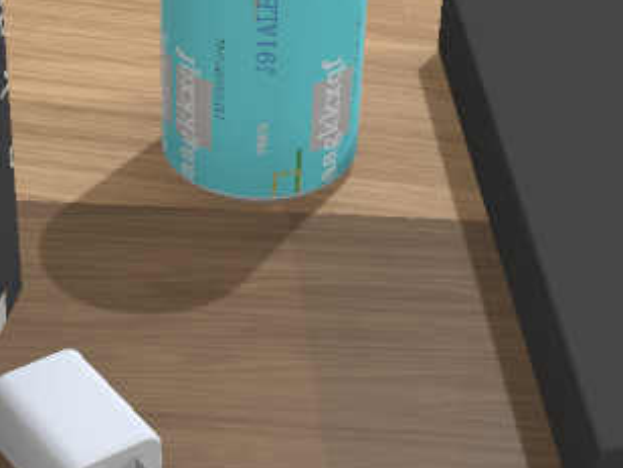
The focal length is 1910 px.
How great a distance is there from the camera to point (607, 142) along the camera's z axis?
1.973ft

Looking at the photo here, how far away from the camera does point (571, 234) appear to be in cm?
56.1

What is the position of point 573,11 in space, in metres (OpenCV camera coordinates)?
(0.091, -0.077, 0.667)

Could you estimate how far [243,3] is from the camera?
57.9 centimetres

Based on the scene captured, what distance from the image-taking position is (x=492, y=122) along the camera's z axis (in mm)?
611

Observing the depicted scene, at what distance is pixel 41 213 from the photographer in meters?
0.62

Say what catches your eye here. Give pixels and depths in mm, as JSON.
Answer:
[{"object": "plug", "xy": [79, 444], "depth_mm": 490}]

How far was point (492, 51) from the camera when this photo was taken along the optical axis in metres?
0.64

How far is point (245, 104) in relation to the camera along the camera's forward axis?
1.968 feet

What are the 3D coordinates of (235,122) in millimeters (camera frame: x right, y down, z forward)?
(-24, -35, 605)

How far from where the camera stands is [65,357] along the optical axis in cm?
51.8
